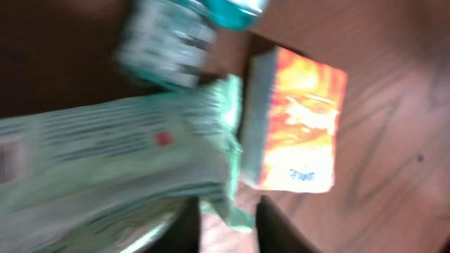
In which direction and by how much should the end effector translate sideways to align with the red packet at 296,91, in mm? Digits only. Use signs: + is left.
-36
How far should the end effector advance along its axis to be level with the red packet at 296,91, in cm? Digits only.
4.2
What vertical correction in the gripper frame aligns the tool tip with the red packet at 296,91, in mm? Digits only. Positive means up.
37
